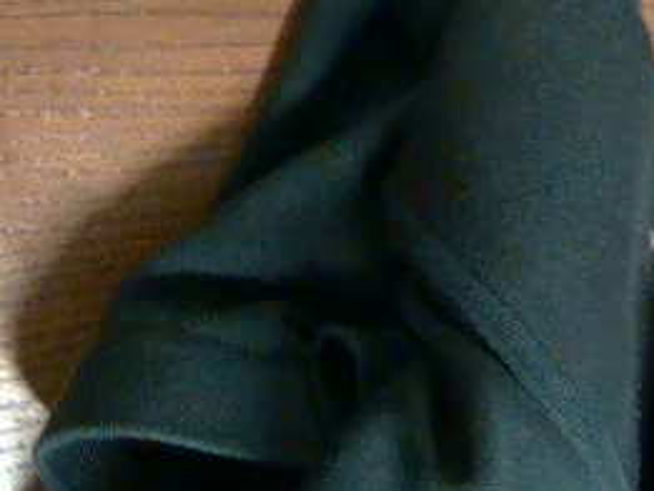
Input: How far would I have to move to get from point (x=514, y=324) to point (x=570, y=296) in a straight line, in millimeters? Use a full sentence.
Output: Taking depth into account, point (x=514, y=324) and point (x=570, y=296) are 14 millimeters apart.
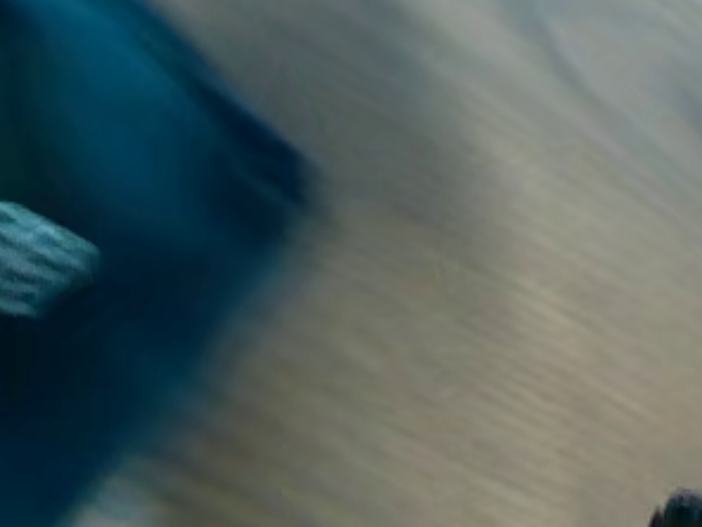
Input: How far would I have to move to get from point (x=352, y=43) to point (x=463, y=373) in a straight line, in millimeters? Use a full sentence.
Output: Taking depth into account, point (x=352, y=43) and point (x=463, y=373) are 127 millimeters apart.
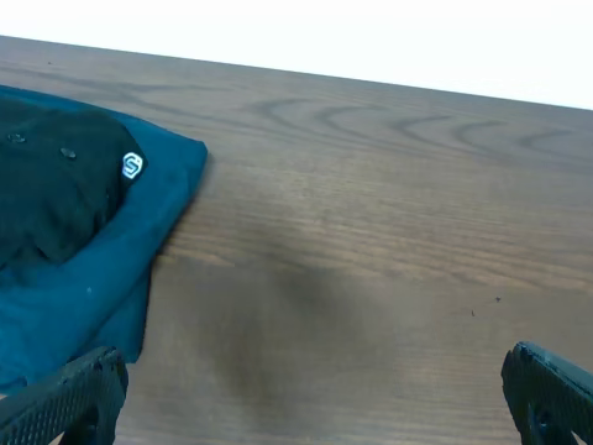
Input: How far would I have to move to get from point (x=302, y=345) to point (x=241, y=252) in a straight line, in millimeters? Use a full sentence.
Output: Taking depth into account, point (x=302, y=345) and point (x=241, y=252) are 118 millimeters apart.
